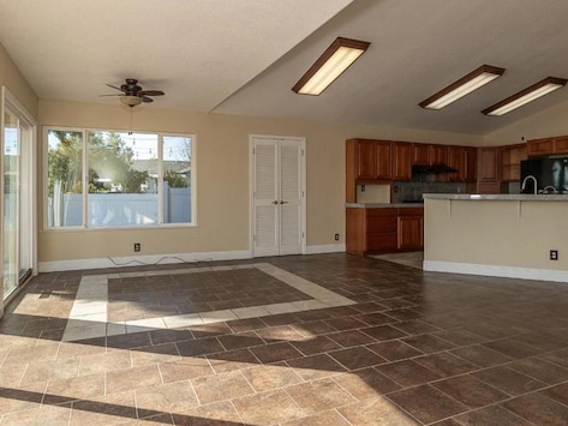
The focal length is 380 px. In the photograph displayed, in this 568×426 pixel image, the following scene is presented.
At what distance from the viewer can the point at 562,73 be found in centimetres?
617

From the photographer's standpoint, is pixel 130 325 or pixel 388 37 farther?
pixel 388 37

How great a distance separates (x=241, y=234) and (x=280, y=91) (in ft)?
7.92

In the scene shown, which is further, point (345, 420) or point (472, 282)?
point (472, 282)

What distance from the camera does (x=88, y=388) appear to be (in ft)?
7.17

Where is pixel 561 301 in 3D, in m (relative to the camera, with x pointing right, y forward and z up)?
(2.76, 3.88, -0.88)

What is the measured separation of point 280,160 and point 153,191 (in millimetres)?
2200

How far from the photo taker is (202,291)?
4.32 meters

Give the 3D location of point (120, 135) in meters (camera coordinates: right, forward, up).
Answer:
(-2.47, 5.68, 1.18)

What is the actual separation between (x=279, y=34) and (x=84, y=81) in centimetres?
264

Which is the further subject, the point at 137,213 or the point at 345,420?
the point at 137,213

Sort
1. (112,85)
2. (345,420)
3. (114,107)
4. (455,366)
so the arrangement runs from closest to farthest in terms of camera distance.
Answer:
1. (345,420)
2. (455,366)
3. (112,85)
4. (114,107)

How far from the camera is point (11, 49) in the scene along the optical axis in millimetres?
3508

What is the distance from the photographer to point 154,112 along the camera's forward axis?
5790 millimetres

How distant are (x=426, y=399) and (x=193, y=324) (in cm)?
190

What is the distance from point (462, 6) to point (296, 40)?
2051 millimetres

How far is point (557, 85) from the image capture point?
6490mm

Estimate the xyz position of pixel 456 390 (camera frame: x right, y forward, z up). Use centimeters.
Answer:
(96, 217, -98)

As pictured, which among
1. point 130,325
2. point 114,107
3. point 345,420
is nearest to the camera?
point 345,420

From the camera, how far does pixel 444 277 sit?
497 centimetres

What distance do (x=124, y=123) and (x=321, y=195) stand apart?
351 cm

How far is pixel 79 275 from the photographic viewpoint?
199 inches

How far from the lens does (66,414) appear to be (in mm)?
1929
